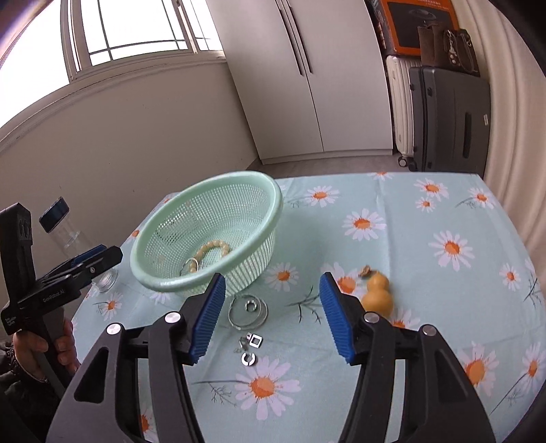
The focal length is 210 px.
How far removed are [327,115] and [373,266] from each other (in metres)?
1.280

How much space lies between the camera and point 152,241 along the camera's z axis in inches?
10.71

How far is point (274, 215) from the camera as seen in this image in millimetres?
202

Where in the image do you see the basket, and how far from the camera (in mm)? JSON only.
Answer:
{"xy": [163, 281], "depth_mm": 172}

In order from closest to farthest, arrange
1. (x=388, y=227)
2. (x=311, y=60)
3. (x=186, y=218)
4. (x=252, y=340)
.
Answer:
(x=252, y=340) → (x=388, y=227) → (x=186, y=218) → (x=311, y=60)

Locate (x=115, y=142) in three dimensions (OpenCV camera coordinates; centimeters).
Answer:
(-58.8, -31.9, 58.7)

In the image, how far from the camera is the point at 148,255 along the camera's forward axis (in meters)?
0.245

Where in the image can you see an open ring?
[248, 359]

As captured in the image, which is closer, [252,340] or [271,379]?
[271,379]

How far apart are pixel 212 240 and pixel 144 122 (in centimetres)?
73.6

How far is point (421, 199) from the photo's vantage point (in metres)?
0.264

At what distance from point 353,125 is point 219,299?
1.413m

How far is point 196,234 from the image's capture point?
1.120ft

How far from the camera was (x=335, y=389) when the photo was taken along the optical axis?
130 mm

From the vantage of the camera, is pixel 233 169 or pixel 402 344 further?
pixel 233 169

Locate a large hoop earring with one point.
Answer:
(248,310)

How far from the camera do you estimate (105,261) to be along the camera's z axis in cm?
15.1

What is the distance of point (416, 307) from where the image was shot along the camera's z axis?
158 millimetres

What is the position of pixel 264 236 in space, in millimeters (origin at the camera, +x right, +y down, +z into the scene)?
(-6, 9, 190)

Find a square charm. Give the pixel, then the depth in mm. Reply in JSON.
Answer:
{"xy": [255, 340], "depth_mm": 188}

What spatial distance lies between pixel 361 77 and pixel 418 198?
1.143 m

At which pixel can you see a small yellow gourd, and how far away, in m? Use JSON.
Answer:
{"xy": [377, 294], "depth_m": 0.159}
